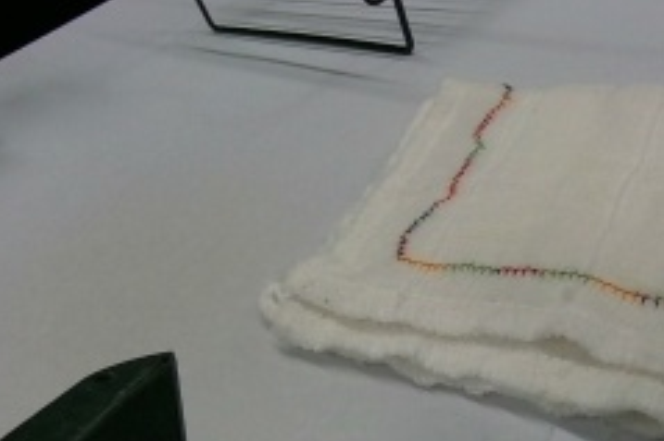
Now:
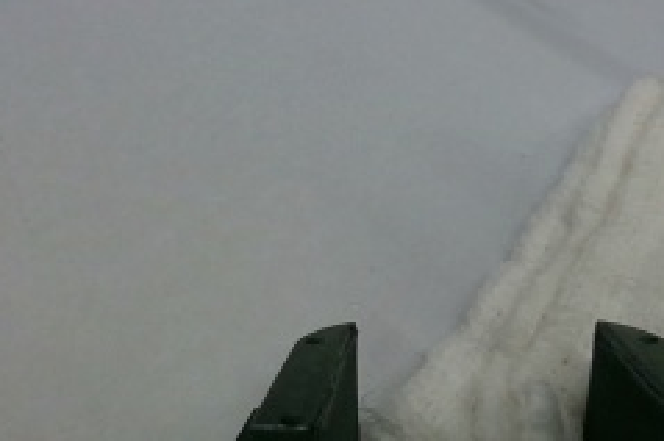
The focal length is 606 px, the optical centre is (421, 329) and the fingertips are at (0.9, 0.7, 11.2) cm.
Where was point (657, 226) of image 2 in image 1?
[418, 165]
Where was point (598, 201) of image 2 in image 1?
[393, 163]
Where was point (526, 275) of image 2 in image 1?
[366, 206]
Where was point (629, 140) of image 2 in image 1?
[412, 132]
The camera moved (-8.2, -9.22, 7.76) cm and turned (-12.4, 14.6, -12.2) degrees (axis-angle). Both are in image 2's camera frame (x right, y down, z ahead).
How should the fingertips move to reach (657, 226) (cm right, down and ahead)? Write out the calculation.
Match in image 1: (418, 165)
Lens distortion: small
Corrected for the turn = (418, 165) rotated by (12.4, -14.6, 12.2) degrees = (308, -8)
Parallax in x = 308 − 657 = -349 px
Pixels from centre = 308 − 421 = -113 px
Depth = (focal length × move right − pixels from centre × move ahead) / parallax = (606 × (-8.2) − (-113) × 7.76) / (-349) = (-4969.2 − (-876.88)) / (-349) = -4092.32 / (-349) = 11.7 cm
Right of the camera = (x − centre x) × depth / focal length = (657 − 421) × 11.7 / 606 = 4.6 cm
Down from the camera = (y − centre y) × depth / focal length = (226 − 329) × 11.7 / 606 = -2.0 cm
From the fingertips = (right, down, depth) − fingertips = (4.6, -2.0, 11.7) − (0.9, 0.7, 11.2) = (3.7, -2.7, 0.5) cm
Between the fingers? no
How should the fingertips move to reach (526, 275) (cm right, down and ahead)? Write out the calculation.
Match in image 1: (366, 206)
Lens distortion: small
Corrected for the turn = (366, 206) rotated by (12.4, -14.6, 12.2) degrees = (240, 22)
Parallax in x = 240 − 526 = -286 px
Pixels from centre = 240 − 421 = -181 px
Depth = (focal length × move right − pixels from centre × move ahead) / parallax = (606 × (-8.2) − (-181) × 7.76) / (-286) = (-4969.2 − (-1404.56)) / (-286) = -3564.64 / (-286) = 12.5 cm
Right of the camera = (x − centre x) × depth / focal length = (526 − 421) × 12.5 / 606 = 2.2 cm
Down from the camera = (y − centre y) × depth / focal length = (275 − 329) × 12.5 / 606 = -1.1 cm
From the fingertips = (right, down, depth) − fingertips = (2.2, -1.1, 12.5) − (0.9, 0.7, 11.2) = (1.3, -1.8, 1.3) cm
Between the fingers? no
